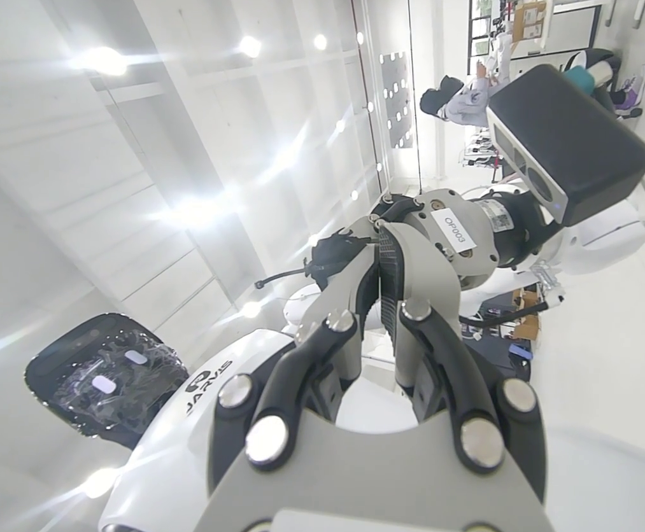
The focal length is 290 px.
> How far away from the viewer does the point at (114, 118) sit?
10.2 ft
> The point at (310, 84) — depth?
14.2 ft
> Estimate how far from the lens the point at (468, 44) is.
14.2 ft
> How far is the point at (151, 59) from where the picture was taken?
10.1 ft
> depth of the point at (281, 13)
12.5 ft
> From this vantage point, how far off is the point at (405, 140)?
20.2 ft
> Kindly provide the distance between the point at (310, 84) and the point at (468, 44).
9.9 ft
